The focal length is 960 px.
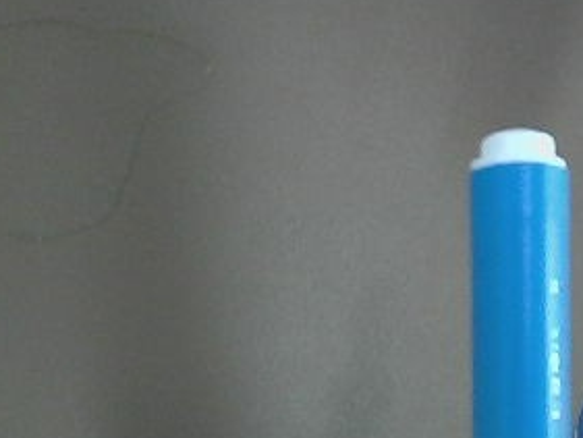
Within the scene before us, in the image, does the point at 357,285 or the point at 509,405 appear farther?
the point at 357,285

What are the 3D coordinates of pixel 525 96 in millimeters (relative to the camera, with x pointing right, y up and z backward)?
(73, 39, -297)

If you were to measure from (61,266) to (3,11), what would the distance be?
0.080 meters

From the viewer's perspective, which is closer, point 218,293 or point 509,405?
point 509,405

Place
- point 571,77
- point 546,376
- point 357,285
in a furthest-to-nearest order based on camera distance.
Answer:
1. point 357,285
2. point 571,77
3. point 546,376

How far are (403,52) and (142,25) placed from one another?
0.079 m

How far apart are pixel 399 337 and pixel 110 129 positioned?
114 mm

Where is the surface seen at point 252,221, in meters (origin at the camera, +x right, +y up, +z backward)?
(-0.012, -0.001, -0.316)

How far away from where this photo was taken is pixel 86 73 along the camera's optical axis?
0.308 m

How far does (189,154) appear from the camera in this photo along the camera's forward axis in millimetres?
312

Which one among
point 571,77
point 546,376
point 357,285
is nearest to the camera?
point 546,376

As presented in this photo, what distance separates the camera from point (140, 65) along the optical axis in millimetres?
306

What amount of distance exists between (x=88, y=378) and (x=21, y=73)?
0.102 m

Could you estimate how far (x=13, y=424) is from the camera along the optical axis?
0.342 m

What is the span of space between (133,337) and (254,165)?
7.2 centimetres

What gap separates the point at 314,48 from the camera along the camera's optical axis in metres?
0.300

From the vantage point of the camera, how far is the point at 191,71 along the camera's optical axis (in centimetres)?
30.5

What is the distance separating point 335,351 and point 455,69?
10.2cm

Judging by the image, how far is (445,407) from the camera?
327mm

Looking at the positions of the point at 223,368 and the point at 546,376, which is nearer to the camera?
the point at 546,376

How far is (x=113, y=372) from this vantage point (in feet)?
1.095

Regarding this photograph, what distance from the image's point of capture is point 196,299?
325 millimetres

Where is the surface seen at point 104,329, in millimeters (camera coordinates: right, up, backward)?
(-61, -37, -330)
